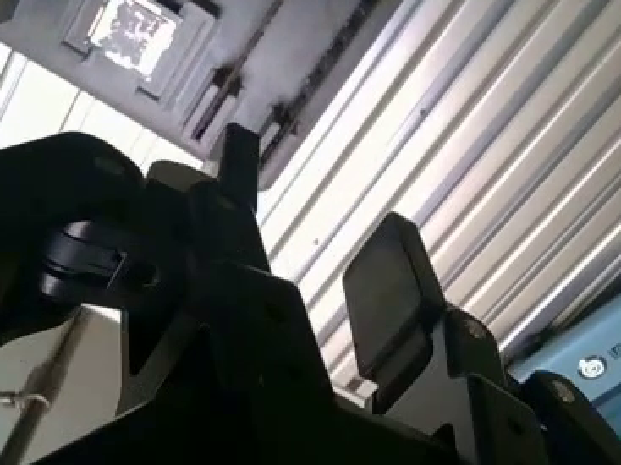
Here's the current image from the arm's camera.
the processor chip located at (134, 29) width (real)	3.7 cm
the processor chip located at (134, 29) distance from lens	32.6 cm
